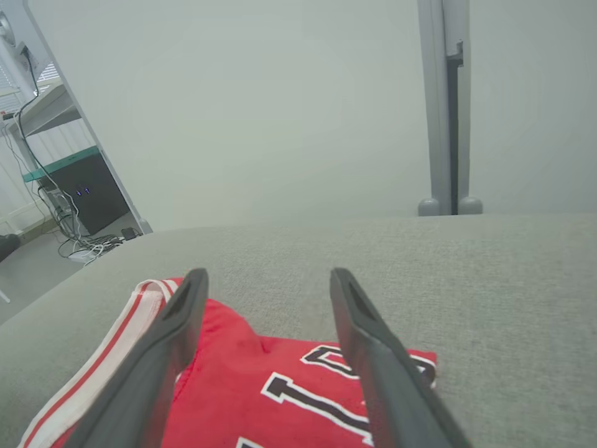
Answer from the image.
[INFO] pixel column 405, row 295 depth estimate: 0.24 m
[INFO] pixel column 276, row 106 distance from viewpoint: 0.70 m
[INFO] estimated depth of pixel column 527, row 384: 0.16 m
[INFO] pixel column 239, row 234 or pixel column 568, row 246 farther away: pixel column 239, row 234
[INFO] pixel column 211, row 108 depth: 0.77 m
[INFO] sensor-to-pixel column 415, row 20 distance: 0.54 m
